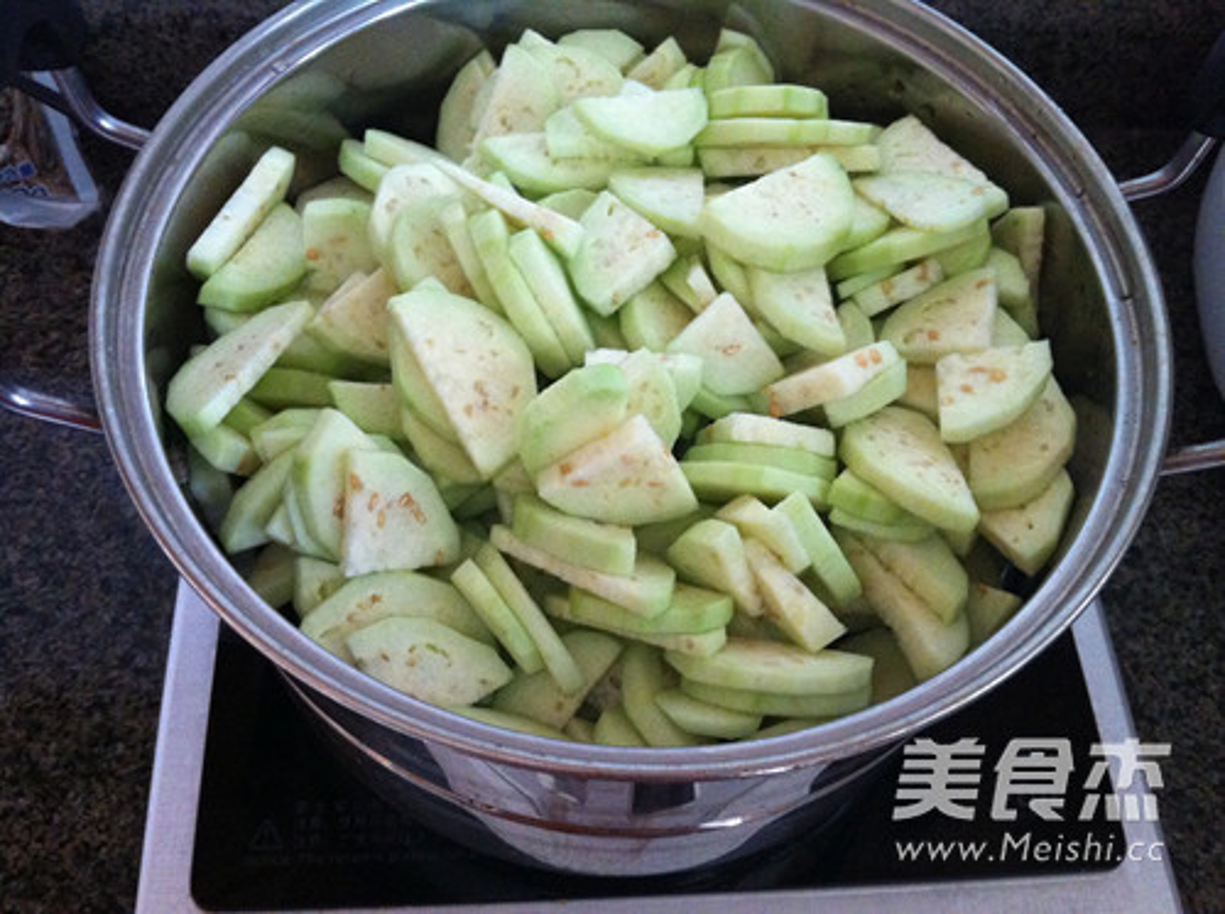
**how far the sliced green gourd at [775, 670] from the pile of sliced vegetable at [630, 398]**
Approximately 0.087 m.

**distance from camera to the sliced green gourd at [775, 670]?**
Somewhere near 0.531 m.

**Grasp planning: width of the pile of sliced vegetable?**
Close to 0.266 m.

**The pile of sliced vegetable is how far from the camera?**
About 0.550 m.

